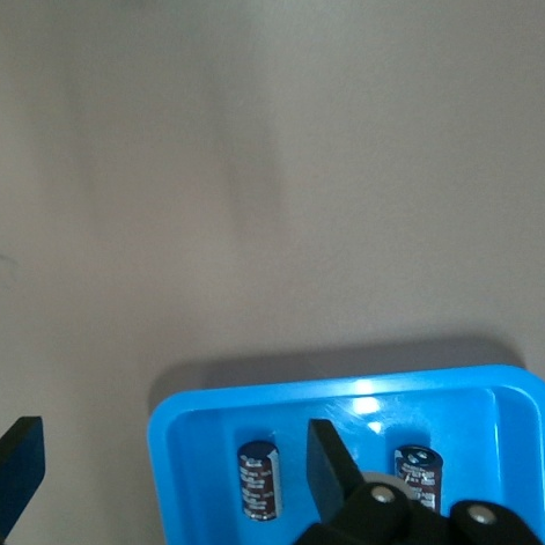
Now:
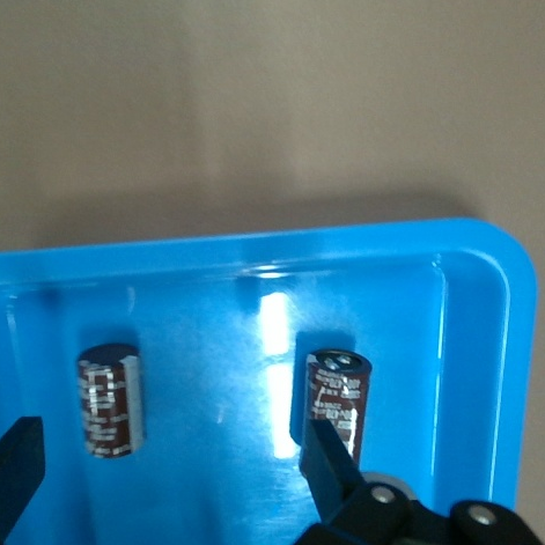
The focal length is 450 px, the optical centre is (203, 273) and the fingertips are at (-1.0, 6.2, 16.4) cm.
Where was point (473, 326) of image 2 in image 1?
[519, 435]
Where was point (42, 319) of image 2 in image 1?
[212, 427]
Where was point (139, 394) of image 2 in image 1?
[279, 478]
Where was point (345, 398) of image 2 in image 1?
[424, 484]
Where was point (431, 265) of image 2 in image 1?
[483, 391]
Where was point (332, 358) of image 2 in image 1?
[413, 453]
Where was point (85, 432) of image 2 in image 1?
[244, 503]
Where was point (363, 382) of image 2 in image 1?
[437, 473]
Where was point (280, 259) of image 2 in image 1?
[372, 394]
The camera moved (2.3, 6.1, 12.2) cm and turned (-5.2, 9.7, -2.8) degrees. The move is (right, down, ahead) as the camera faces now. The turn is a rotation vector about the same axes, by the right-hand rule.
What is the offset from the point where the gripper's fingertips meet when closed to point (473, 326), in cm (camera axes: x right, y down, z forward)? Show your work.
Match in image 1: (519, 435)
Lens distortion: small
Without the rotation = (519, 435) rotated by (5.2, -9.7, 2.8) degrees = (404, 389)
Parallax in x = 404 - 473 = -69 px
Pixels from centre = 404 - 203 = 201 px
Depth = (focal length * move right - pixels from centre * move ahead) / parallax = (450 * 2.3 - 201 * 12.2) / (-69) = (1035 - 2452.2) / (-69) = -1417.2 / (-69) = 20.5 cm
Right of the camera ≈ 12.5 cm
Down from the camera ≈ 2.4 cm
Offset = (right, down, depth) - fingertips = (12.5, 2.4, 20.5) - (-1.0, 6.2, 16.4) = (13.5, -3.8, 4.1) cm
Is that point where the fingertips would close? no
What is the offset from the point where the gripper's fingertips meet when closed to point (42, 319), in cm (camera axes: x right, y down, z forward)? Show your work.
Match in image 1: (212, 427)
Lens distortion: small
Without the rotation = (212, 427) rotated by (5.2, -9.7, 2.8) degrees = (130, 383)
Parallax in x = 130 - 42 = 88 px
Pixels from centre = 130 - 203 = -73 px
Depth = (focal length * move right - pixels from centre * move ahead) / parallax = (450 * 2.3 - (-73) * 12.2) / 88 = (1035 - (-890.6)) / 88 = 1925.6 / 88 = 21.9 cm
Right of the camera = (x - centre x) * depth / focal length = (42 - 203) * 21.9 / 450 = -7.8 cm
Down from the camera = (y - centre y) * depth / focal length = (319 - 273) * 21.9 / 450 = 2.2 cm
Offset = (right, down, depth) - fingertips = (-7.8, 2.2, 21.9) - (-1.0, 6.2, 16.4) = (-6.8, -4.0, 5.5) cm
Is that point where the fingertips would close? no
